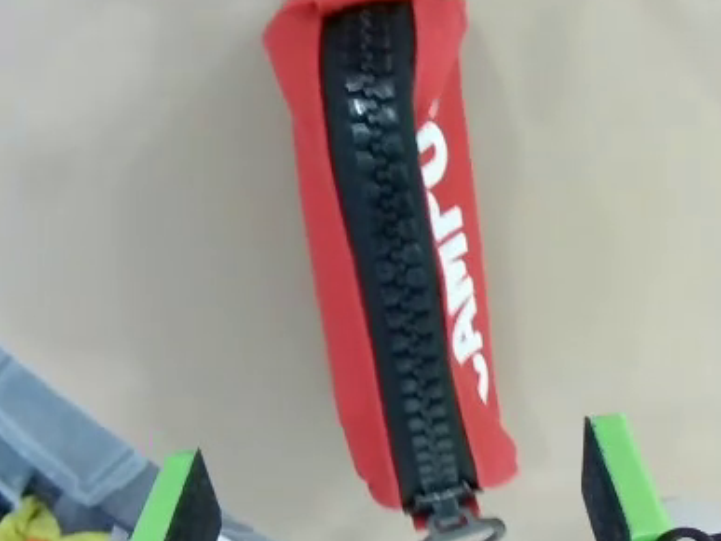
<question>Which sits in front relative to the camera, the point at x=118, y=446 or the point at x=287, y=321?</question>
<answer>the point at x=287, y=321</answer>
<question>Give the 3D distance separating the point at x=118, y=446 and the point at x=274, y=323. No need to be exact.</question>
<answer>about 120 cm</answer>
<question>So how far is the point at x=561, y=390 from the point at x=587, y=181? No need to be exact.</question>
<answer>about 11 cm</answer>
